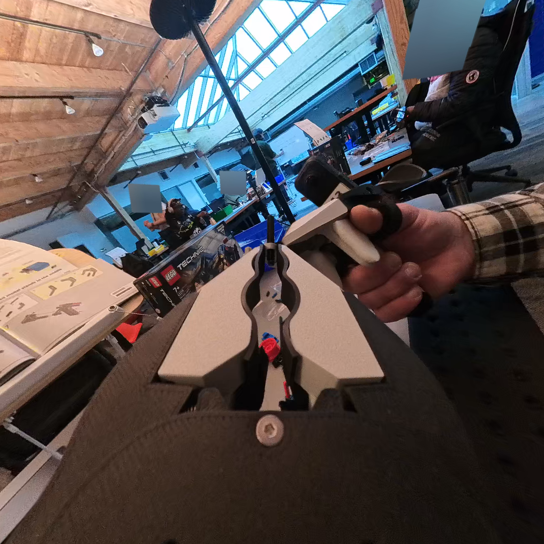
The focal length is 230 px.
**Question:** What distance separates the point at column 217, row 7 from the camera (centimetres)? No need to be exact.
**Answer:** 325 cm

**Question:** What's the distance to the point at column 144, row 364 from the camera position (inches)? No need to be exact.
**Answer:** 3 in

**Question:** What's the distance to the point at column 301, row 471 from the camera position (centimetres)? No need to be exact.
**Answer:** 4 cm

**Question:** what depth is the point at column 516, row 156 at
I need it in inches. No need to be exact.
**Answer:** 79 in

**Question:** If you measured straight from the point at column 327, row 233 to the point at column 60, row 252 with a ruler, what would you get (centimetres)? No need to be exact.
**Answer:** 55 cm

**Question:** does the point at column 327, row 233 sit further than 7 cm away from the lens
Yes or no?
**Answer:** Yes

